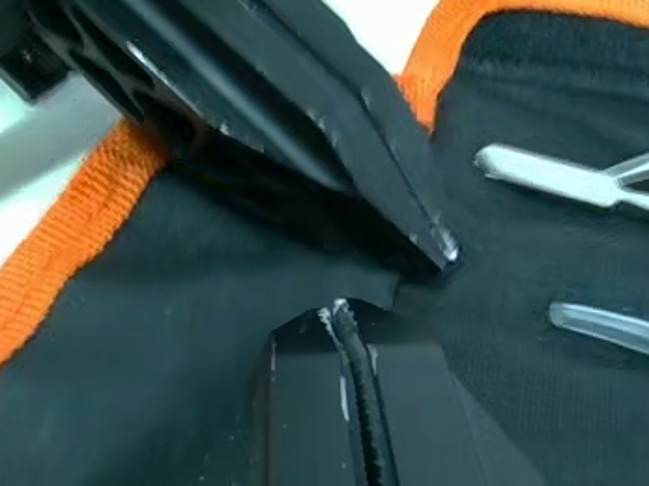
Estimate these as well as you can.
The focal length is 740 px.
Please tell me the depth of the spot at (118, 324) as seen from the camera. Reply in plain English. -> The spot at (118, 324) appears at a camera distance of 10.7 cm.
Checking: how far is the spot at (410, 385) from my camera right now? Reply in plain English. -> The spot at (410, 385) is at a depth of 7.3 cm.
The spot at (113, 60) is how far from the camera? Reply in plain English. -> The camera's distance to the spot at (113, 60) comes out to 10.9 cm.
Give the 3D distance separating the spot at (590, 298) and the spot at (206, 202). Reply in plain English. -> Measured point to point, the spot at (590, 298) and the spot at (206, 202) are 6.3 cm apart.
